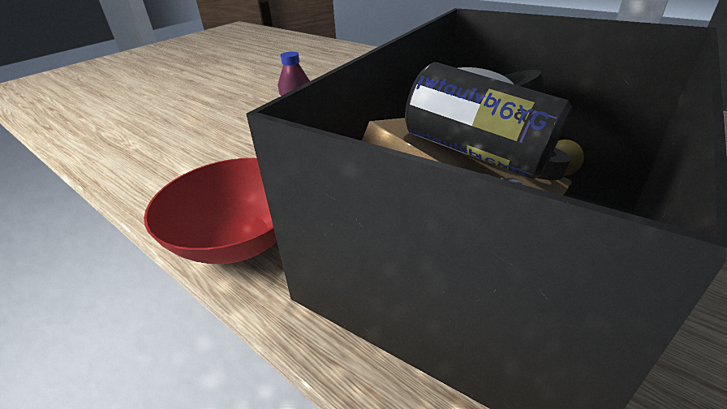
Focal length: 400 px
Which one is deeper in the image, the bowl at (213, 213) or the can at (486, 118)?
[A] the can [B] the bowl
[B] the bowl
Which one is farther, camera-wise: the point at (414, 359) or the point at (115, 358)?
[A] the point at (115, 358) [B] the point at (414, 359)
[A] the point at (115, 358)
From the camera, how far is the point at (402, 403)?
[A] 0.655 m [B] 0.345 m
[B] 0.345 m
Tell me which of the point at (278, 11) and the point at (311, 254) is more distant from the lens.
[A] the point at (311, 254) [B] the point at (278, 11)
[B] the point at (278, 11)
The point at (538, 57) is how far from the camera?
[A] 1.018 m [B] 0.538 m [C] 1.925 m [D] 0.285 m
[B] 0.538 m
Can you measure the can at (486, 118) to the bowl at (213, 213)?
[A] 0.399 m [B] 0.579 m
[A] 0.399 m
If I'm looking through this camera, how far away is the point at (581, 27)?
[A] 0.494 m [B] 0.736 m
[A] 0.494 m
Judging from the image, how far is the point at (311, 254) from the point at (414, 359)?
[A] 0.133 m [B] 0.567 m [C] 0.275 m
[A] 0.133 m
